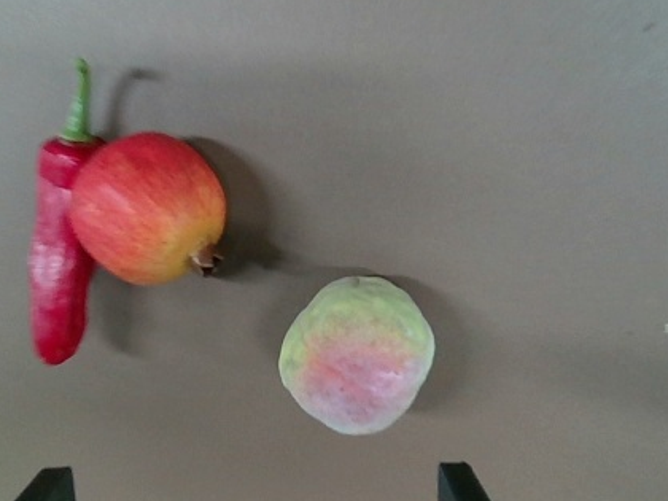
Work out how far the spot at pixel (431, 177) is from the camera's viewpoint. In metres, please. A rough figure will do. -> approx. 0.31 metres
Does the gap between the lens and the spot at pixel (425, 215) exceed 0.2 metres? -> yes
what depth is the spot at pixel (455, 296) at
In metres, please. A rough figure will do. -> approx. 0.33 metres
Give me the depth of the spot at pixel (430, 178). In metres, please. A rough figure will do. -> approx. 0.31 metres
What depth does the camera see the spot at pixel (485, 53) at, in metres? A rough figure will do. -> approx. 0.29 metres
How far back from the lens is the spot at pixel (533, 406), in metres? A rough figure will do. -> approx. 0.33 metres
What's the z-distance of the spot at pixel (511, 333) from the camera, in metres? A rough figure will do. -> approx. 0.33 metres
